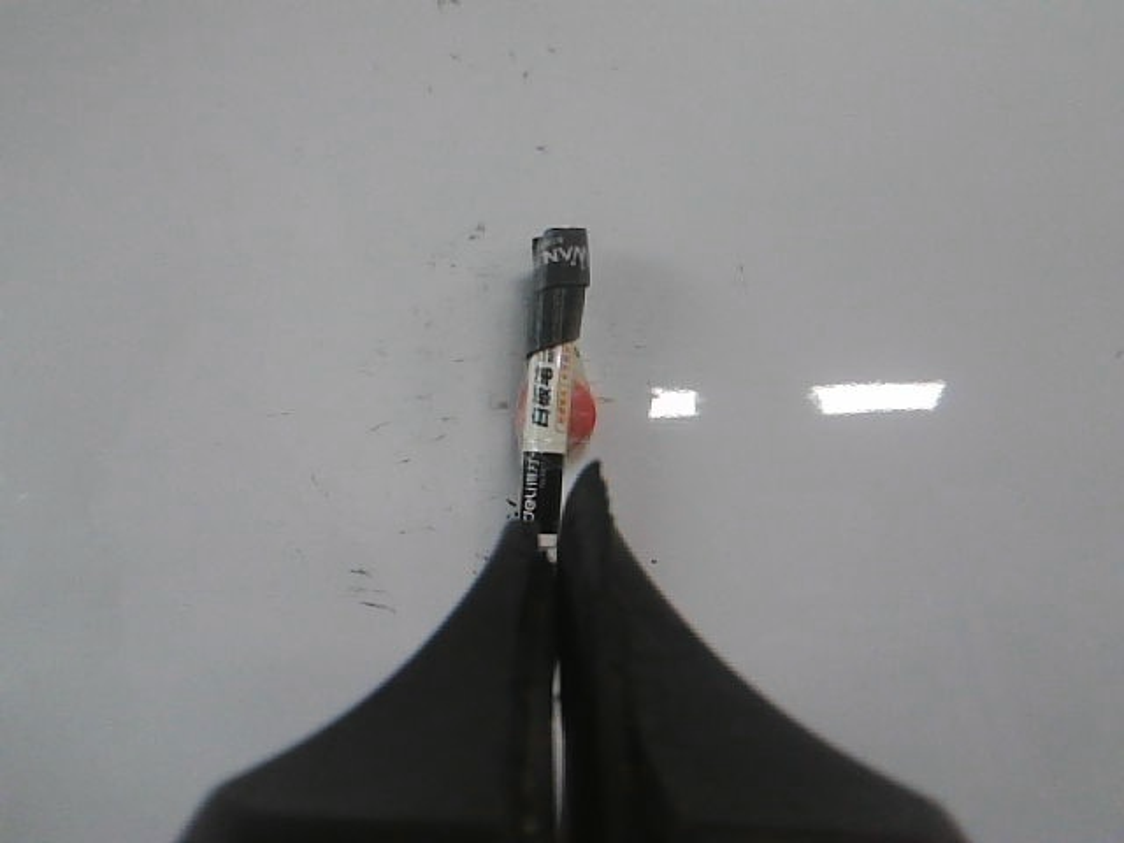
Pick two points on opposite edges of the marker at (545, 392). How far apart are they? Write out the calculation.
Physical size ≈ 1.6 cm
Endpoints: (525, 391), (571, 394)
Size in the image = sqrt((571 - 525)^2 + (394 - 391)^2) = 46 px
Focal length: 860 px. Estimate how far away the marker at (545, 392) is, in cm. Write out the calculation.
Distance from the camera = focal length * physical size / size in the image = 860 * 1.6 / 46 = 29.9 cm
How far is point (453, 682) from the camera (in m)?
0.078
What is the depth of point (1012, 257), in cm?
32.8
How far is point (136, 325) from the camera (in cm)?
33.5
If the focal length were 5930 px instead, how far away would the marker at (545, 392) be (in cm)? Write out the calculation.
Distance from the camera = focal length * physical size / size in the image = 5930 * 1.6 / 46 = 206.3 cm
